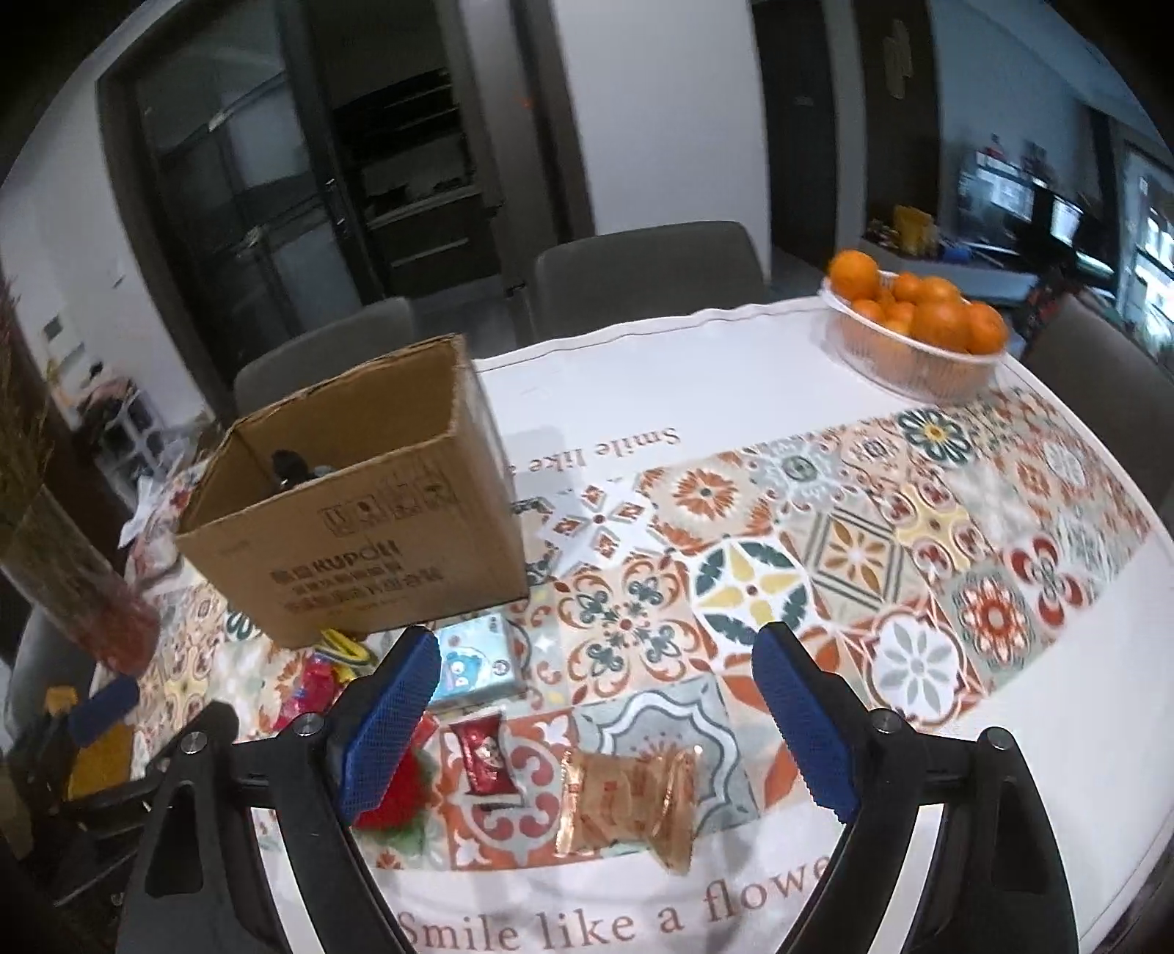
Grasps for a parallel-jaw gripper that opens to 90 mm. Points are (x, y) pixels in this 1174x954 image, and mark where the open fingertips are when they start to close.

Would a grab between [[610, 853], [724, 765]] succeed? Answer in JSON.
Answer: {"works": false, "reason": "slips"}

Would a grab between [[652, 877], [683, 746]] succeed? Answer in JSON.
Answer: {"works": true}

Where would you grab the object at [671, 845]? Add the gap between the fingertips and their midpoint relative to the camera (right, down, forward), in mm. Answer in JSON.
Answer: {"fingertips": [[552, 799], [712, 814]], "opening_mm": 90, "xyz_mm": [20, 166, 207]}

